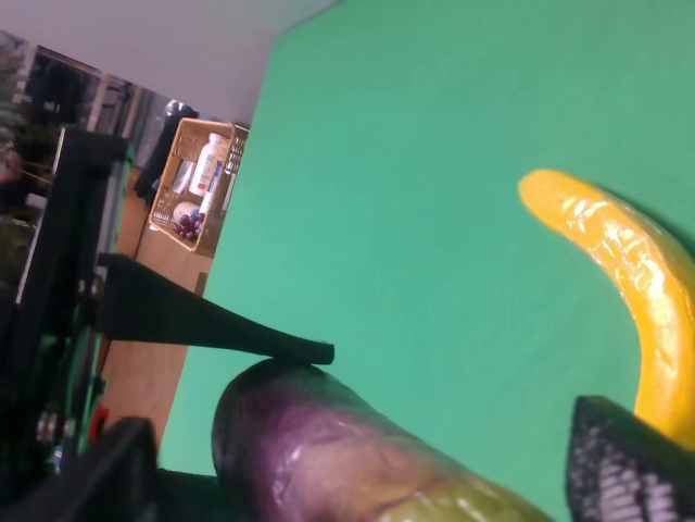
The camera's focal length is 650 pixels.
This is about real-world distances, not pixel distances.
How far apart, point to point, are point (194, 397) and point (444, 286)? -> 351 mm
Depth reading at point (444, 286)? -> 461 mm
Which is nearer in depth, point (646, 338) or point (194, 397)? -> point (646, 338)
Judging by depth only, is point (635, 309) nearer to the viewer than point (285, 206)? Answer yes or no. -> yes
How far back from the lens is point (244, 117)? -> 990 mm
Depth of point (374, 368) from the viewer? -> 492 mm
